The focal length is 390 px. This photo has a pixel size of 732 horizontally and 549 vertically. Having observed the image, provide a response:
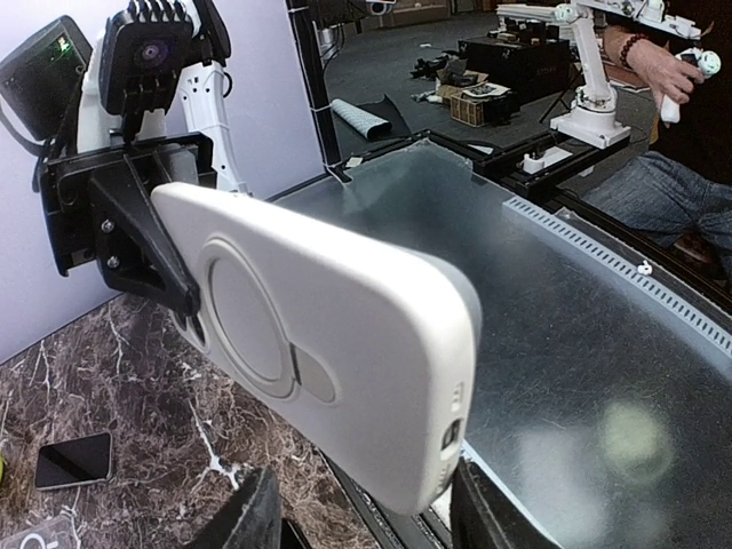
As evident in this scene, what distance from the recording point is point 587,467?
0.306m

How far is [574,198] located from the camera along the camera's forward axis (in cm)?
63.4

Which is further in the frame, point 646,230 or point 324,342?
point 646,230

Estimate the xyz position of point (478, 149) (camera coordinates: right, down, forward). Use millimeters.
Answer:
(266, -276, 799)

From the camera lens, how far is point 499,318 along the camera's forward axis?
466mm

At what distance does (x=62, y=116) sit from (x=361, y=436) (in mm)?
235

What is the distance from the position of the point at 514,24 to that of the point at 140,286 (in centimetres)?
432.4

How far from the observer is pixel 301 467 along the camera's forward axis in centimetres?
37.0

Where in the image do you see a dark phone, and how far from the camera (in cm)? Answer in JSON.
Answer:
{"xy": [74, 461], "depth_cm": 38.5}

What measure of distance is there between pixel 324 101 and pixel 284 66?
0.345ft

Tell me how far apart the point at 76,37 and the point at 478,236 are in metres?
0.564

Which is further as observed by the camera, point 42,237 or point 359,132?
point 359,132

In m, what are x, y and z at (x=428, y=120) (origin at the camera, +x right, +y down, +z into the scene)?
(0.583, -1.262, 2.989)

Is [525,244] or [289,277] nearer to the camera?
[289,277]

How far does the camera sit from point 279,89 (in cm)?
67.9

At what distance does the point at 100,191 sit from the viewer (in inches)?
5.79

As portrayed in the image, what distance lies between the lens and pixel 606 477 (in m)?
0.292

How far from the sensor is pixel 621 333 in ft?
1.339
